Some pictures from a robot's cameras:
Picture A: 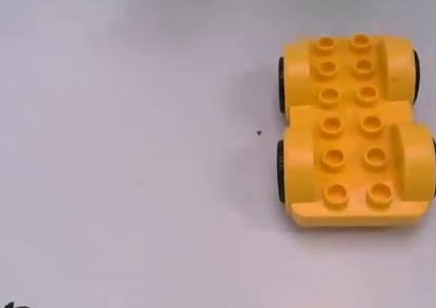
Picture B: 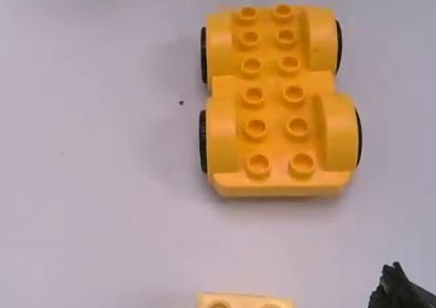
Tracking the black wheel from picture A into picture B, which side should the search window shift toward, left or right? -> Left
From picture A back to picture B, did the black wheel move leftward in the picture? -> Yes
